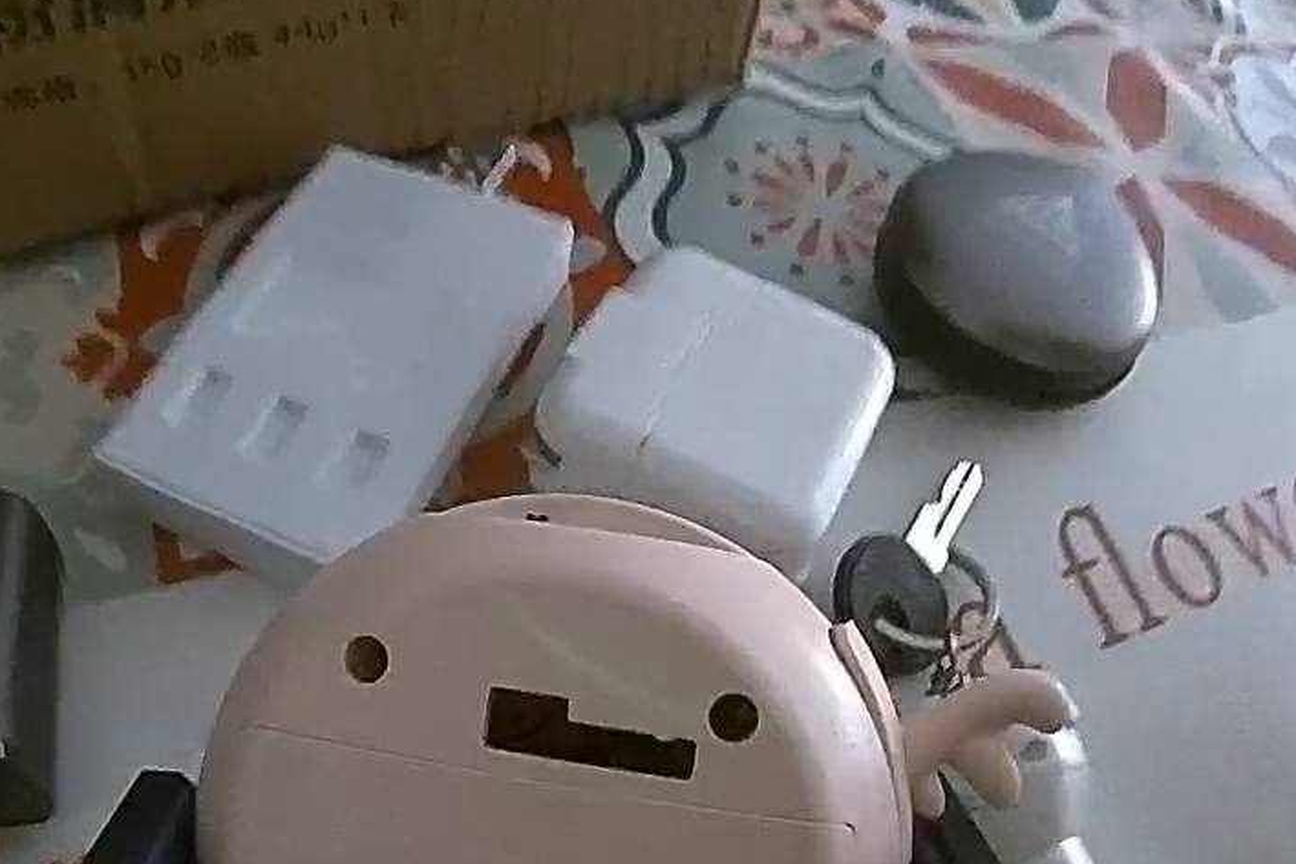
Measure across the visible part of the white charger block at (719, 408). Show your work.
Physical span ≈ 4.3 cm
Edge pixels: (569, 348), (857, 464)
Apparent span = √((857 - 569)² + (464 - 348)²) = 310 px
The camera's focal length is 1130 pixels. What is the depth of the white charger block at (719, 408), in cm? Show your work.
Depth = focal length · physical span / apparent span = 1130 · 4.3 / 310 = 15.7 cm
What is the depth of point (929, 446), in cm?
18.7
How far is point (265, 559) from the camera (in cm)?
16.0
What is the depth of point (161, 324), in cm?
19.3
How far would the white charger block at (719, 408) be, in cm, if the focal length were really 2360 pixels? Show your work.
Depth = focal length · physical span / apparent span = 2360 · 4.3 / 310 = 32.7 cm
